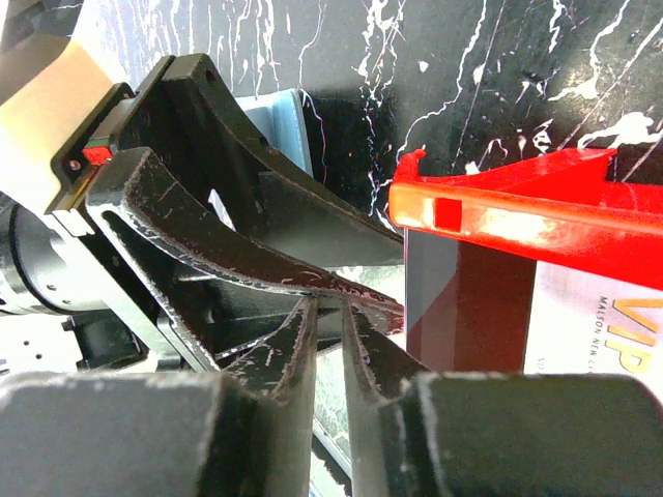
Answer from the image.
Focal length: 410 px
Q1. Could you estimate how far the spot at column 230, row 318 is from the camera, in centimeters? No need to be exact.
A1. Roughly 16 cm from the viewpoint.

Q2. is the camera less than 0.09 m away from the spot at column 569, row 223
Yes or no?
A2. Yes

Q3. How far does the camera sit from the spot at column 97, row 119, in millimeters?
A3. Maybe 121 mm.

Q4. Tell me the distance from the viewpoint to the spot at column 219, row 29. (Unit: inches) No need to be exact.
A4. Estimated at 12 in.

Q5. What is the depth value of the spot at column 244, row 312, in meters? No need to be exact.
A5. Roughly 0.15 m.

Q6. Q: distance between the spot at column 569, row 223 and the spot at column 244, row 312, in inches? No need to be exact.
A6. Roughly 5 in.

